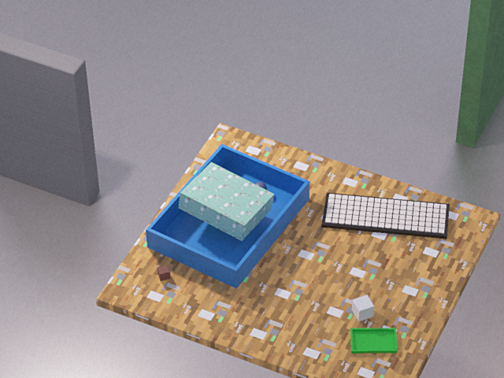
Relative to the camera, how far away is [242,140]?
16.642 ft

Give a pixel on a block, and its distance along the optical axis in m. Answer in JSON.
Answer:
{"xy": [164, 272], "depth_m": 4.669}

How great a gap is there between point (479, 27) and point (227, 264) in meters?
1.59

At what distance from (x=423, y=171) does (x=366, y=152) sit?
8.77 inches

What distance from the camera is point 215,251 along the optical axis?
4758 millimetres

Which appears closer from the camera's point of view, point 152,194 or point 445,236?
point 445,236

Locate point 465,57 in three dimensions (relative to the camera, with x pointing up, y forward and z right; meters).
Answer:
(0.459, 5.856, 0.744)

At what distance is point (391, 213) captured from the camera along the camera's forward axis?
4.84 meters

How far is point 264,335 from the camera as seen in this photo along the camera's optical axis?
455.0cm

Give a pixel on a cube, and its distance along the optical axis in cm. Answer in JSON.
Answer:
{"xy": [362, 308], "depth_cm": 455.3}

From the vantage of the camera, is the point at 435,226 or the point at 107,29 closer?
the point at 435,226

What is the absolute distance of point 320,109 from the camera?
6292mm

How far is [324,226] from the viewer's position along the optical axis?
481.5cm

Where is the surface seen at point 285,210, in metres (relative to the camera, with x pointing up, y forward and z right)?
(-0.061, 4.767, 0.095)

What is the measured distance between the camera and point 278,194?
491.2cm

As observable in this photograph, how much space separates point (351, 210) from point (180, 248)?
52.0 cm

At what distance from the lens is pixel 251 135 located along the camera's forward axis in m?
5.09

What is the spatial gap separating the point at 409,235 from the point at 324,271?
281mm
